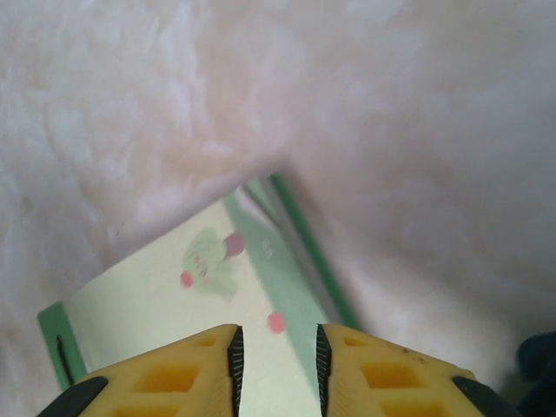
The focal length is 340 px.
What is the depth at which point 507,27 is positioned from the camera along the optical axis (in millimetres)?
113

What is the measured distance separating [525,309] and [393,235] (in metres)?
0.048

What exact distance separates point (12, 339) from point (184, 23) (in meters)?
0.214

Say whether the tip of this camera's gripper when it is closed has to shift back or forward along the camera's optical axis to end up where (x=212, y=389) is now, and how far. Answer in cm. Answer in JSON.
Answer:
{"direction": "back", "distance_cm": 3.0}

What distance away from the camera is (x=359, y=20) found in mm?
131

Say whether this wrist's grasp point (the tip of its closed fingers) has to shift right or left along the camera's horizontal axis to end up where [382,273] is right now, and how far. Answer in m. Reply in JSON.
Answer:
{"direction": "right", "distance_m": 0.039}

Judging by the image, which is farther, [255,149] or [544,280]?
[255,149]

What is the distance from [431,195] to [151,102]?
0.136m

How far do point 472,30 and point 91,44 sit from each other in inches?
7.23

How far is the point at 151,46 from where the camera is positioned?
0.169m

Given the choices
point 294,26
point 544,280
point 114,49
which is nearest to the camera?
point 544,280

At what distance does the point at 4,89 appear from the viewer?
213 mm

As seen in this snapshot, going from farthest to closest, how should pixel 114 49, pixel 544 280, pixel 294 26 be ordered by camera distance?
1. pixel 114 49
2. pixel 294 26
3. pixel 544 280

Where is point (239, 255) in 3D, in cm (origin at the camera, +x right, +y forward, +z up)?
(-1.5, 13.5, -1.7)

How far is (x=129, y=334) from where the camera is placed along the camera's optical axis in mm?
155

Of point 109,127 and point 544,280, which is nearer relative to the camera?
point 544,280

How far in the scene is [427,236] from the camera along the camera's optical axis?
0.401 ft

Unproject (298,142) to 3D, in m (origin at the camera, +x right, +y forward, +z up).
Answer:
(0.008, 0.140, 0.029)

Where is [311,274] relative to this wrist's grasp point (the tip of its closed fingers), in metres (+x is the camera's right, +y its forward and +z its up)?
(0.012, 0.037, 0.011)

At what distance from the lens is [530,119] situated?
0.362ft

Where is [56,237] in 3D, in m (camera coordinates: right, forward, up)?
(-0.128, 0.196, -0.015)

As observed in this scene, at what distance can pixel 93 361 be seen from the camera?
0.537 feet

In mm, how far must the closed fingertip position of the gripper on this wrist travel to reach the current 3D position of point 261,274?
40

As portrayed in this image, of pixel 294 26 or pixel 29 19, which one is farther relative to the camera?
pixel 29 19

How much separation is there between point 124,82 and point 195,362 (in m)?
0.157

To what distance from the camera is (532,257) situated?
11.0 centimetres

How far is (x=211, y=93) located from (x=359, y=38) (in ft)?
0.222
